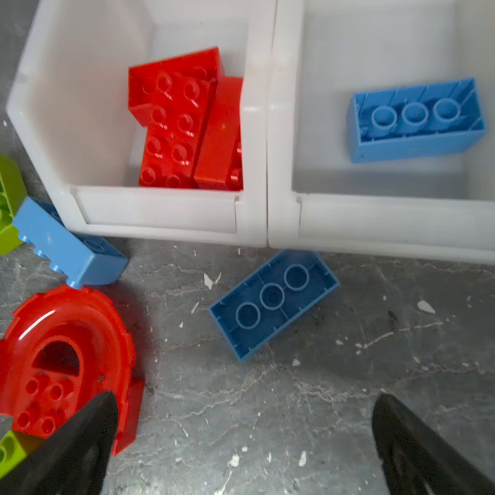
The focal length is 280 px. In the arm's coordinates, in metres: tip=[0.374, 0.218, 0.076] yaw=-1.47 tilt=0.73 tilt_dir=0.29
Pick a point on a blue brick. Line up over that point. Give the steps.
Blue brick: at (292, 282)
Going straight down, the gripper lands at: (264, 370)
Offset right in the picture ≈ 0.018 m
Offset up in the picture ≈ 0.044 m
Picture right, in the arm's axes = (cos(yaw), sin(yaw)) = (cos(-1.47), sin(-1.47)) = (0.101, -0.995)
Picture up, in the arm's axes = (-sin(yaw), cos(yaw)) = (0.995, 0.101)
Move = offset right × picture right + offset up × picture up = 0.018 × (0.101, -0.995) + 0.044 × (0.995, 0.101) = (0.046, -0.013) m
Goal = tip + move = (0.374, 0.218) + (0.046, -0.013) = (0.420, 0.205) m
Length of the move = √(0.046² + (-0.013)²) = 0.048 m
Lined up before moving (within 0.02 m)? 0.048 ≥ 0.02, so no
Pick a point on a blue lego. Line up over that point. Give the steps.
Blue lego: at (413, 121)
Going straight down, the gripper lands at: (264, 370)
Offset right in the picture ≈ 0.087 m
Offset up in the picture ≈ 0.126 m
Picture right, in the arm's axes = (cos(yaw), sin(yaw)) = (cos(-1.47), sin(-1.47)) = (0.101, -0.995)
Picture up, in the arm's axes = (-sin(yaw), cos(yaw)) = (0.995, 0.101)
Move = offset right × picture right + offset up × picture up = 0.087 × (0.101, -0.995) + 0.126 × (0.995, 0.101) = (0.134, -0.074) m
Goal = tip + move = (0.374, 0.218) + (0.134, -0.074) = (0.508, 0.144) m
Length of the move = √(0.134² + (-0.074)²) = 0.153 m
Lined up before moving (within 0.02 m)? 0.153 ≥ 0.02, so no
